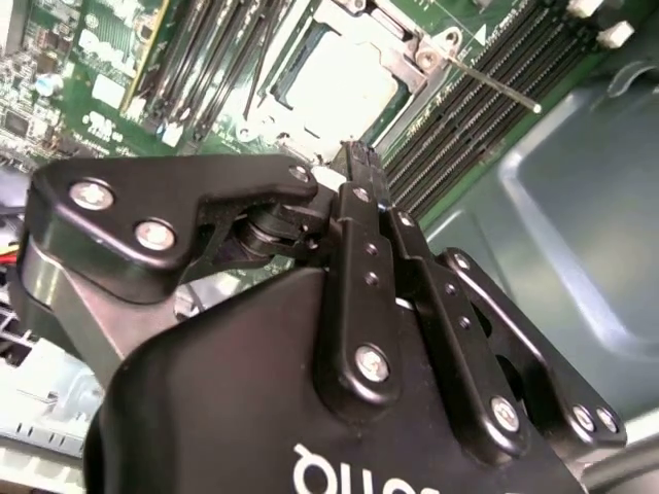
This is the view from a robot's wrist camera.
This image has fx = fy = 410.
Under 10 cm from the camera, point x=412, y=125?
no
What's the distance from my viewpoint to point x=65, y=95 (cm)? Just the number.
20.3
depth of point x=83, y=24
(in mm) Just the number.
184
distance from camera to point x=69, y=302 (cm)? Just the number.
7.2
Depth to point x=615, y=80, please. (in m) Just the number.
0.176
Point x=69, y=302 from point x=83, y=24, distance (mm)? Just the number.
170
